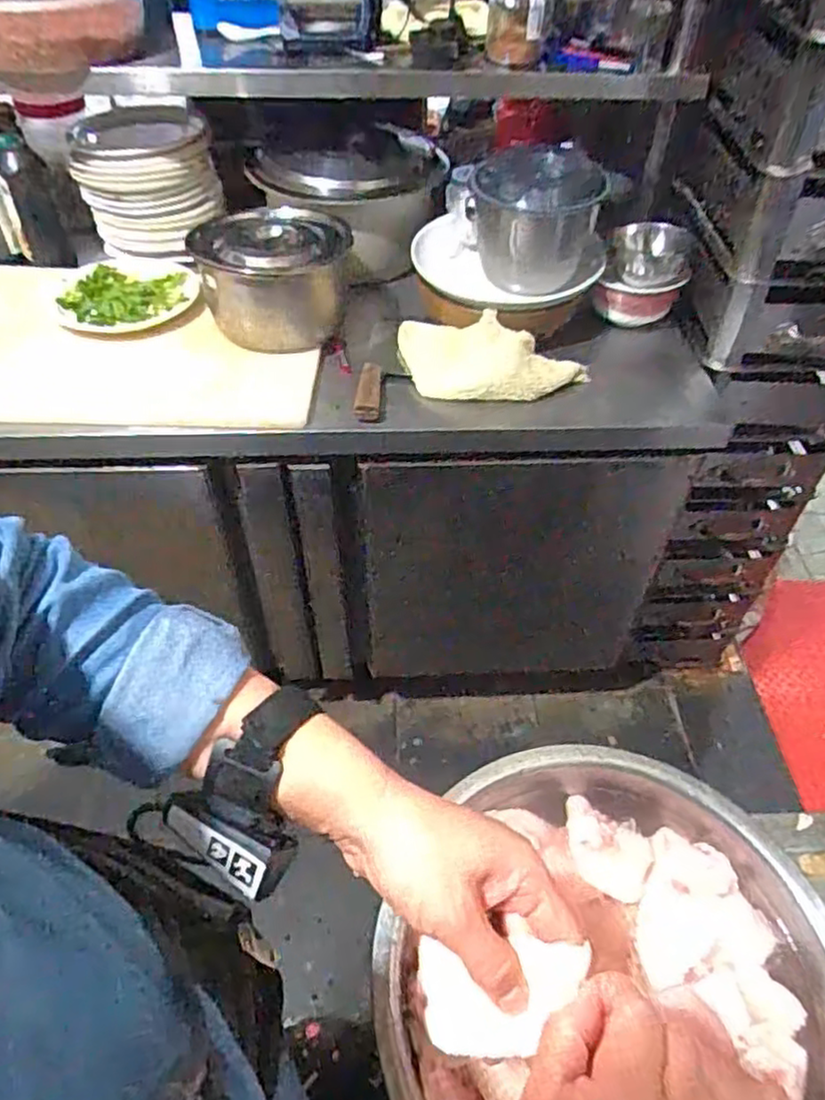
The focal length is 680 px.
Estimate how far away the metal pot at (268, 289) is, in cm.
98.7
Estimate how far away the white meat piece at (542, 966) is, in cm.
33.5
